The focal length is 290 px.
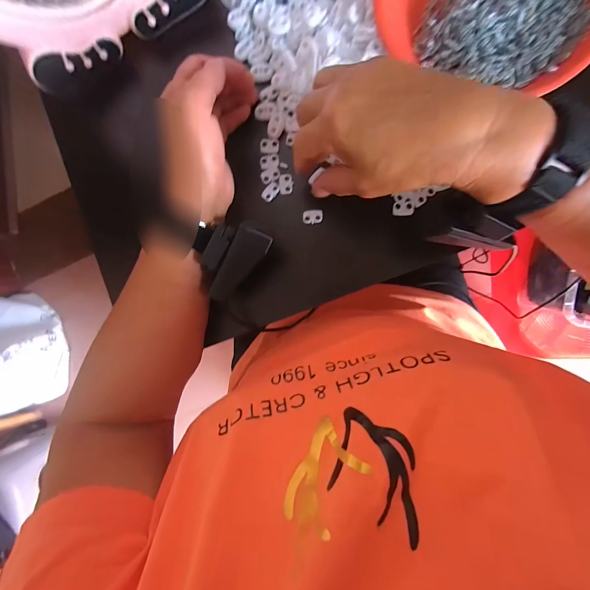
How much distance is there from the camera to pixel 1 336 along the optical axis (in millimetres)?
1022

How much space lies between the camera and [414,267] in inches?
10.87

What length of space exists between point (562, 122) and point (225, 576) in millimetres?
286

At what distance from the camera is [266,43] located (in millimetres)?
285

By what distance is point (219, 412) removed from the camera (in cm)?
21.6

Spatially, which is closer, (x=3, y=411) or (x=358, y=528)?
(x=358, y=528)

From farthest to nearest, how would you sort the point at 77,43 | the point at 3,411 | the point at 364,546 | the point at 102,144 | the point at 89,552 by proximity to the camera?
1. the point at 3,411
2. the point at 102,144
3. the point at 77,43
4. the point at 89,552
5. the point at 364,546

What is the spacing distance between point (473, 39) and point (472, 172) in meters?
0.178

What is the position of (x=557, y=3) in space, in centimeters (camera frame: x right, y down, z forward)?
(21.9, -24.3, 24.1)

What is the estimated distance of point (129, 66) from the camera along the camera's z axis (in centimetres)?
30.7

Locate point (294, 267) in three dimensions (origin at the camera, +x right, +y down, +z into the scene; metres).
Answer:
(0.000, -0.030, 0.307)

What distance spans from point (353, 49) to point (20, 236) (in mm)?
1455

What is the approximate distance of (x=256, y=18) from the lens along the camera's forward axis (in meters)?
0.280

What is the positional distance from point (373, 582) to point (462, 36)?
389mm

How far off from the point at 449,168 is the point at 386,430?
15.5 cm

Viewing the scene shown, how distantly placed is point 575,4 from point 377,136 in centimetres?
24.1

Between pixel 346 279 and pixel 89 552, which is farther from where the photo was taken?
pixel 346 279

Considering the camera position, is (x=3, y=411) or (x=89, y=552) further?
(x=3, y=411)

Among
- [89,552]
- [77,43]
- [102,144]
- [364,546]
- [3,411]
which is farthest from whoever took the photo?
[3,411]

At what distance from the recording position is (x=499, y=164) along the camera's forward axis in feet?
0.532

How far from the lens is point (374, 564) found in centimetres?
12.8

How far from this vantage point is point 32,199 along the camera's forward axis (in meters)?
1.276

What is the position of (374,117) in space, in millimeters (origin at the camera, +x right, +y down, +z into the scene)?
(46, -104, 169)
